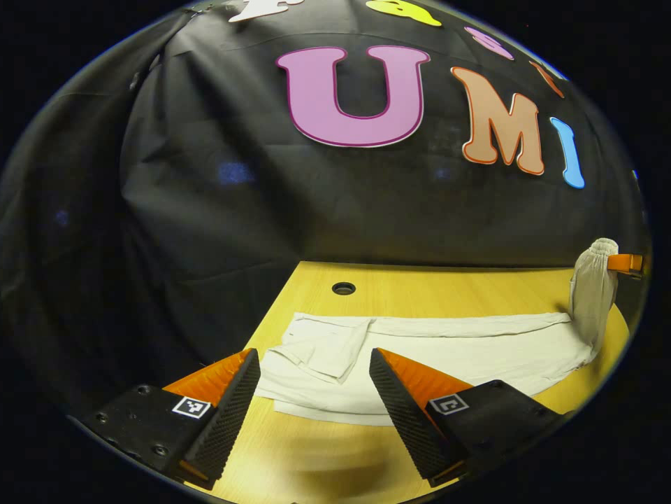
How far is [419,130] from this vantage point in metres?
0.385

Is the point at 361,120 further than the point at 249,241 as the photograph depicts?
No

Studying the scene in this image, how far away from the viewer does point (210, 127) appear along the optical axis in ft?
1.239

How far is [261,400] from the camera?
22.0 cm

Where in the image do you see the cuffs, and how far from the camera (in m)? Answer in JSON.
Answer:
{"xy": [322, 350], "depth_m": 0.306}

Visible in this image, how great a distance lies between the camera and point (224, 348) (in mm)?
630

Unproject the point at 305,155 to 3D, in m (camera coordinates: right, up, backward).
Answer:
(-0.060, 0.237, -0.438)

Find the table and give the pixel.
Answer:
(316, 447)

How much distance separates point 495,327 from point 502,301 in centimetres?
13.1

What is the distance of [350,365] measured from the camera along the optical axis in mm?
278

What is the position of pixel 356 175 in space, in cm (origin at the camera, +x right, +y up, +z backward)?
(4.7, 18.7, -45.7)

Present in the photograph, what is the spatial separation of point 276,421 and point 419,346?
0.244m

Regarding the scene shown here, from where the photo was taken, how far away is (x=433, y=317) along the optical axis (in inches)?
15.10

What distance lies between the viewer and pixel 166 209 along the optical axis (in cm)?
45.2

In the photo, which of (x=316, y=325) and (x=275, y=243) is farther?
(x=275, y=243)

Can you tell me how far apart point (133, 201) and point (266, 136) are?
1.431 ft

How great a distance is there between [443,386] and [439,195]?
0.474 metres

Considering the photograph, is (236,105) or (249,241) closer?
(236,105)

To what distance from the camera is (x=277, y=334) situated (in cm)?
34.4
